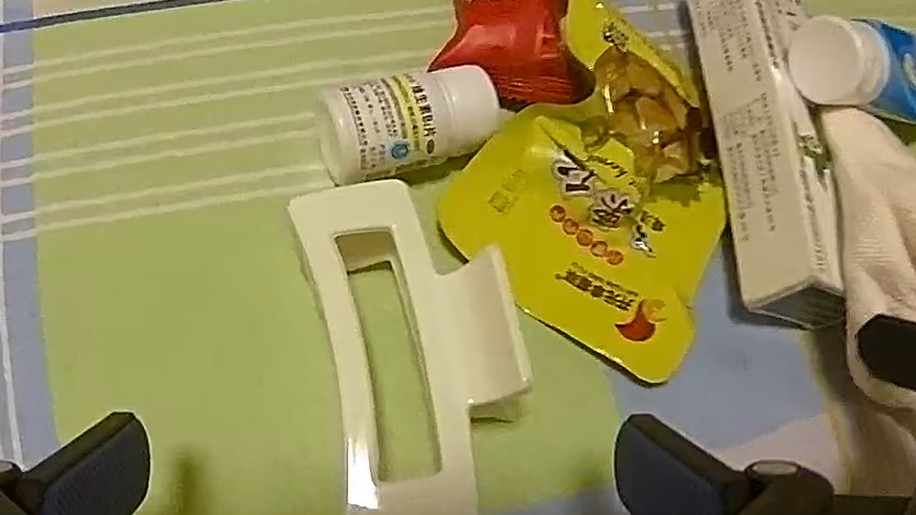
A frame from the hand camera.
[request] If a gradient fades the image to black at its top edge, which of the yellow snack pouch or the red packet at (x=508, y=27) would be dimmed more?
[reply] the red packet
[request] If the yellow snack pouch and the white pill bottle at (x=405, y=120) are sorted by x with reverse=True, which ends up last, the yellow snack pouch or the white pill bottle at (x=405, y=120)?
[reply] the white pill bottle
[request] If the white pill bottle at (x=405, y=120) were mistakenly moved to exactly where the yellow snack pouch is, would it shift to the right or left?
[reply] right
